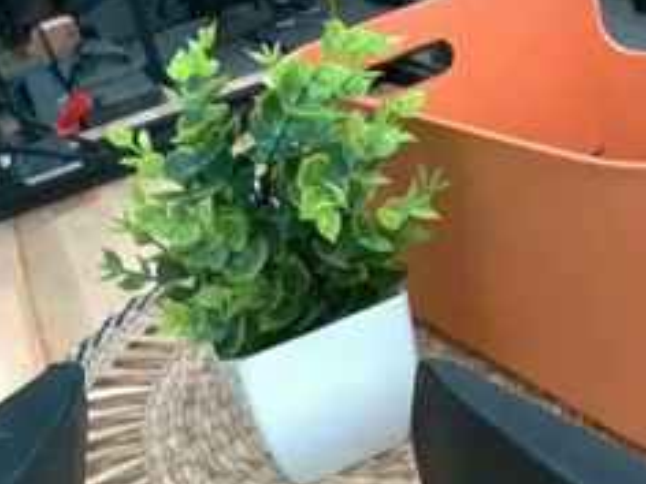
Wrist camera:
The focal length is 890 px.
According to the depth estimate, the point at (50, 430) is 8.1 centimeters from the camera.
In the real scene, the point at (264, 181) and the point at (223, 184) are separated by 1.3 centimeters, point to point.
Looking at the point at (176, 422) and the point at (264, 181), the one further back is the point at (176, 422).
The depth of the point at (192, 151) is 29.2 centimeters.
